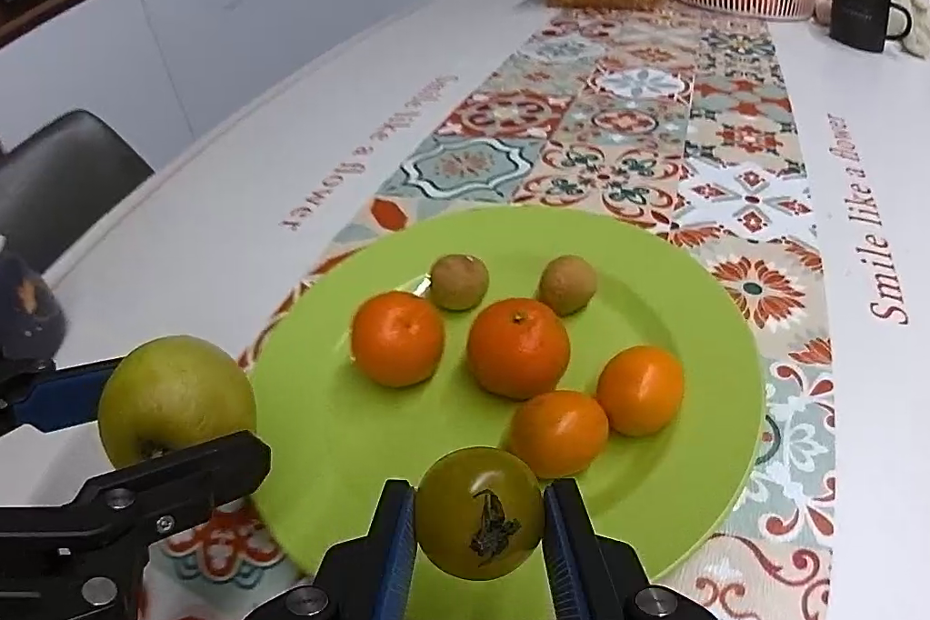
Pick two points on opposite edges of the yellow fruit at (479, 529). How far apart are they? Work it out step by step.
Real span ≈ 2.9 cm
Edges: (479, 447), (479, 579)
Span in pixels = 579 - 447 = 132 px
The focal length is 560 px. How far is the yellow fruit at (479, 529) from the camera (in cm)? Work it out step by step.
Depth = focal length * real span / span in pixels = 560 * 2.9 / 132 = 12.3 cm
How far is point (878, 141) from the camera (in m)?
0.362
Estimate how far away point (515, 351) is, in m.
0.213
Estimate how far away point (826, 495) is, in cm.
18.2
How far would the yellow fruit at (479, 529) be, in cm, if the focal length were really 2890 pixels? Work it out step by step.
Depth = focal length * real span / span in pixels = 2890 * 2.9 / 132 = 63.5 cm
